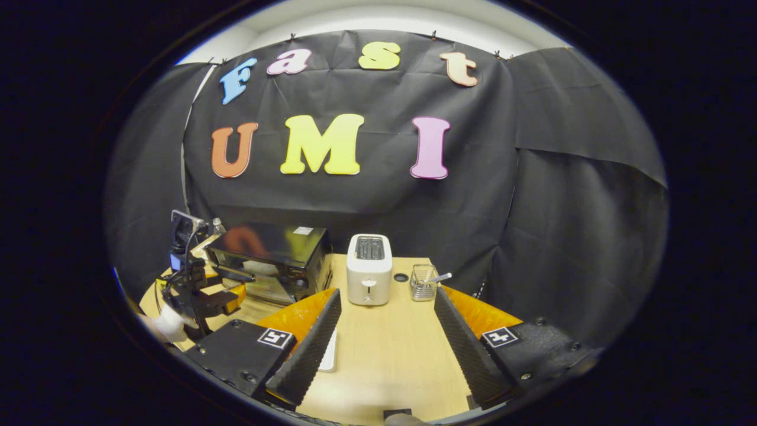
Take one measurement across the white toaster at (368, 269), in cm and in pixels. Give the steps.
True size ≈ 11.2 cm
Edge pixels: (346, 269), (391, 269)
Apparent size = 391 - 346 = 45 px
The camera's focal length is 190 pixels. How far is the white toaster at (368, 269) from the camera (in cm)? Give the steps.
Depth = focal length × true size / apparent size = 190 × 11.2 / 45 = 47.3 cm
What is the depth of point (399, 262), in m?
0.745
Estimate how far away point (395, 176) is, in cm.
74.2
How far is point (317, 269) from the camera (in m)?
0.447
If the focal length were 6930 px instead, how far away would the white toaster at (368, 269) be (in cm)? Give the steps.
Depth = focal length × true size / apparent size = 6930 × 11.2 / 45 = 1724.8 cm
